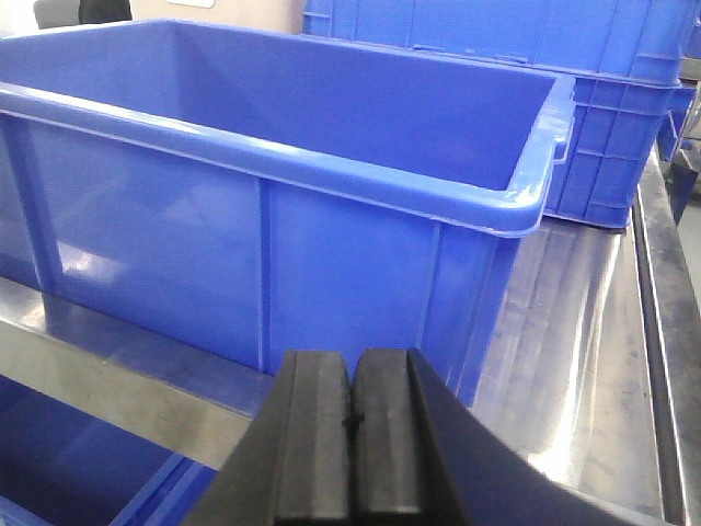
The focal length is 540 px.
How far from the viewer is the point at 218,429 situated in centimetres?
33.2

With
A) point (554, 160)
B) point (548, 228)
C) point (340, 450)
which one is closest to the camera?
point (340, 450)

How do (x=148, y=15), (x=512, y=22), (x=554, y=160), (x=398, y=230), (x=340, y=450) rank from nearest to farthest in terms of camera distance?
1. (x=340, y=450)
2. (x=398, y=230)
3. (x=554, y=160)
4. (x=512, y=22)
5. (x=148, y=15)

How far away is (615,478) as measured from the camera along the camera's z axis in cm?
32.0

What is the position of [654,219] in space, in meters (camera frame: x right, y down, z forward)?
(0.338, -0.031, 0.615)

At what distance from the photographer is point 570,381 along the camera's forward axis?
1.290ft

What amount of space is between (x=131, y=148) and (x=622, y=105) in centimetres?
47.6

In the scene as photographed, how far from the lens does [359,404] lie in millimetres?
98

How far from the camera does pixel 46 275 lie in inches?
16.03

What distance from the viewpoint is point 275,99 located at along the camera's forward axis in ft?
2.068

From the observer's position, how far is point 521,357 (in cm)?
41.4

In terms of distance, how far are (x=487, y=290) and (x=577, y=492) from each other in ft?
0.426

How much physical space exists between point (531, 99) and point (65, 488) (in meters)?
0.806

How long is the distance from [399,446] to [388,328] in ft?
0.714

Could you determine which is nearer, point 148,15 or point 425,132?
point 425,132

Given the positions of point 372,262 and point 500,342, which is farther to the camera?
point 500,342

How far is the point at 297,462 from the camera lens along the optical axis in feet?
0.266

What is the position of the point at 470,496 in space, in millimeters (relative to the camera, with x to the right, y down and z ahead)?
(15, 31, 68)

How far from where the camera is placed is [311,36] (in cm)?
64.0

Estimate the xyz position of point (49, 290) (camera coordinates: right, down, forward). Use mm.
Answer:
(-227, 33, 413)

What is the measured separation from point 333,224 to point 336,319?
0.201ft

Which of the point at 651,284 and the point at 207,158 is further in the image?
the point at 651,284

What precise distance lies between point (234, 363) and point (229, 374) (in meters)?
0.011
